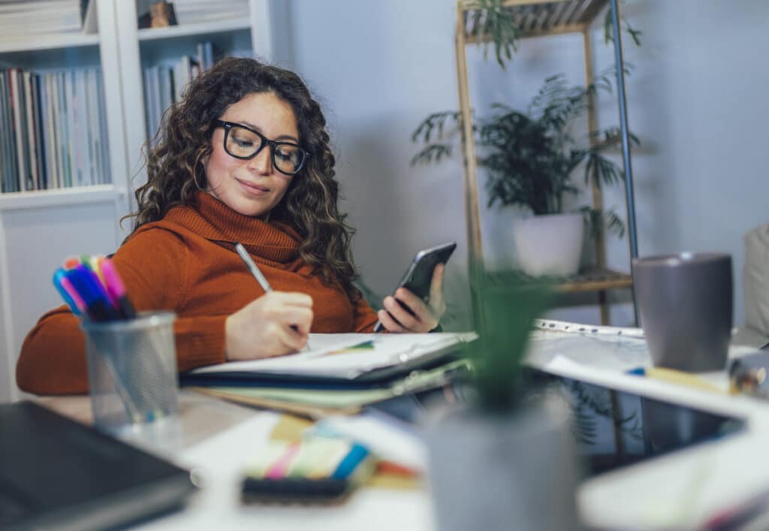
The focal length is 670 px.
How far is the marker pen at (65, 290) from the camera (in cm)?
56.7
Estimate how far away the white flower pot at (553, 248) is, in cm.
193.0
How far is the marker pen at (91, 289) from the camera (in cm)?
55.5
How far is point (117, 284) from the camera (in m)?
0.559
